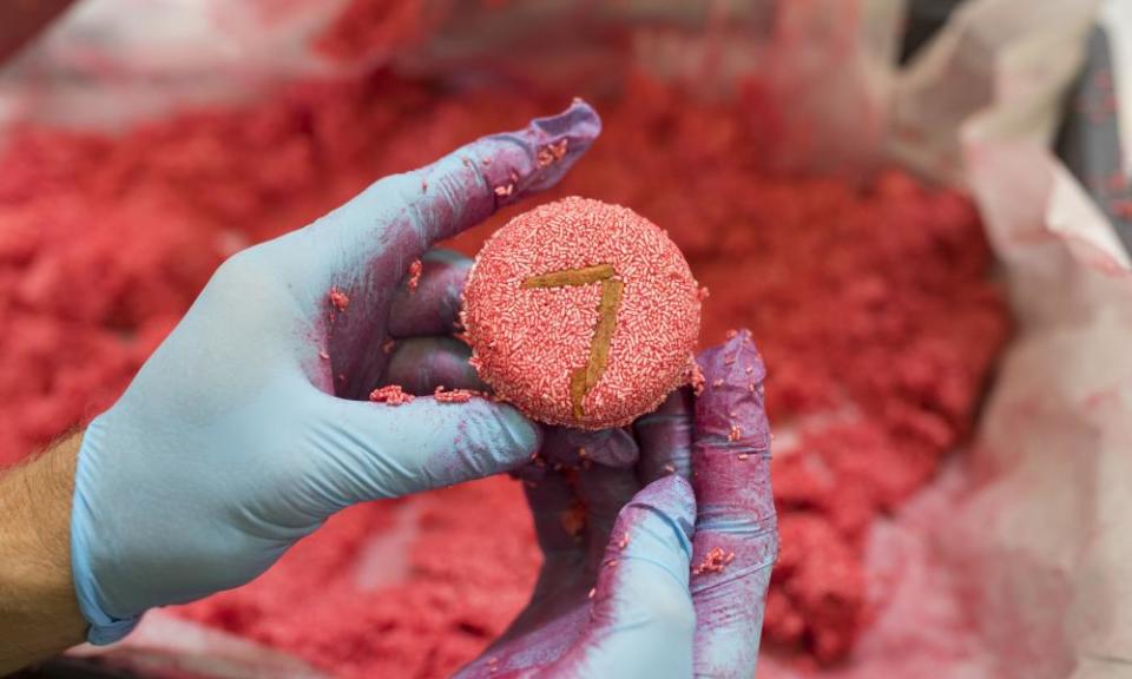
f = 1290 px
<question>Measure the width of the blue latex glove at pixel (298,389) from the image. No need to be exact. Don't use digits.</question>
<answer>Three inches.</answer>
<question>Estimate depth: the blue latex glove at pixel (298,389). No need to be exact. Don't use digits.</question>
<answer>Fifteen inches.</answer>
